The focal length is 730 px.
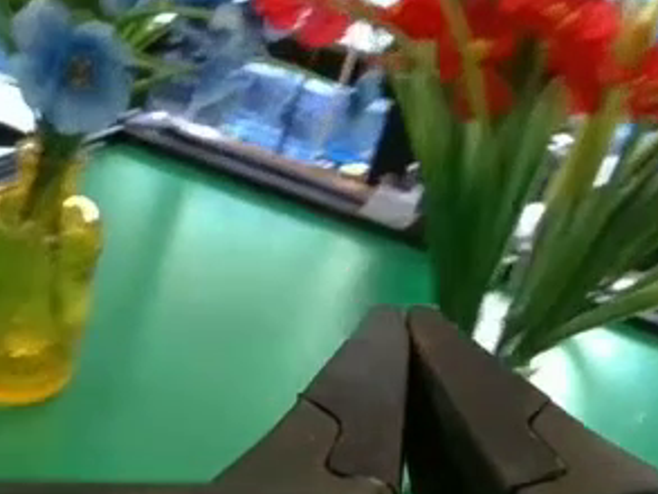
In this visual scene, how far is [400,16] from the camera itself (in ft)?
0.719

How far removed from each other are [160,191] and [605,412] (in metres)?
0.461

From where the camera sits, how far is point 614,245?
0.239 m

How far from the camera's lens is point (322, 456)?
63 mm

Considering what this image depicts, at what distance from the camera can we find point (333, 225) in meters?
0.800

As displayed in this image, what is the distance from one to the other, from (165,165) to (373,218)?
242mm

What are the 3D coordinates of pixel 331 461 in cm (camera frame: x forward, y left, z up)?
(6.2, 0.0, -1.8)

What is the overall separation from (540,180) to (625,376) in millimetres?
493

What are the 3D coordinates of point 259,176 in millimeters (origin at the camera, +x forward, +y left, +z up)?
(839, 80, 82)

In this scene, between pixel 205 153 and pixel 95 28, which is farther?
pixel 205 153

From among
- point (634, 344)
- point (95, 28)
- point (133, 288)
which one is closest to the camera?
point (95, 28)

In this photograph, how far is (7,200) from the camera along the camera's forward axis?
36.2cm

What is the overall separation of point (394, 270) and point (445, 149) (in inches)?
19.47

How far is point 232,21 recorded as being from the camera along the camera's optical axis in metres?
0.241

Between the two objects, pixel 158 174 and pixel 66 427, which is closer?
pixel 66 427

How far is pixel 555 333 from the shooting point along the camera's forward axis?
9.94 inches

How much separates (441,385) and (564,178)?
179 mm

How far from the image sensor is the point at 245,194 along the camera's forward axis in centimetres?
80.6

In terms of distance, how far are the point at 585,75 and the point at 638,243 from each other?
60 mm

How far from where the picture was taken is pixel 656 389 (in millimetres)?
664

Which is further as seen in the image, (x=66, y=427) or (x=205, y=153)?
(x=205, y=153)

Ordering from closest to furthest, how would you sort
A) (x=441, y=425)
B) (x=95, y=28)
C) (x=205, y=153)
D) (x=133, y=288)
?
(x=441, y=425) < (x=95, y=28) < (x=133, y=288) < (x=205, y=153)

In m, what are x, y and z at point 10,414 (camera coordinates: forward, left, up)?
(0.383, 0.166, -0.087)
